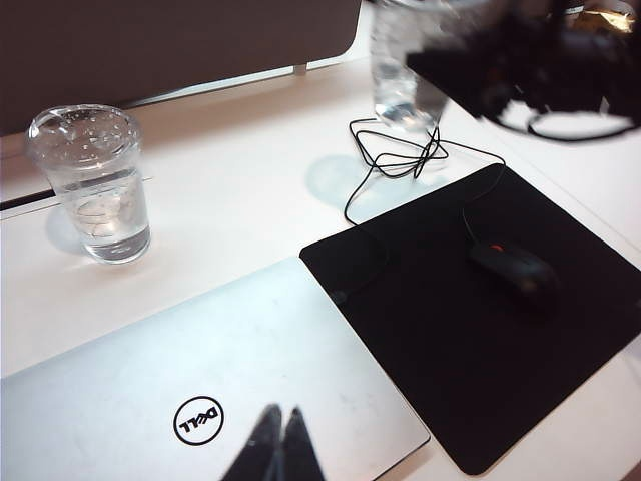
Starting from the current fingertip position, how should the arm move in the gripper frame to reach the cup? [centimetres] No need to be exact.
Right 6 centimetres / up 3 centimetres / forward 35 centimetres
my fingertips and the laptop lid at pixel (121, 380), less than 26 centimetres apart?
No
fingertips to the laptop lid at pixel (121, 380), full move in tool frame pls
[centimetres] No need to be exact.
Left 17 centimetres / down 22 centimetres / forward 22 centimetres
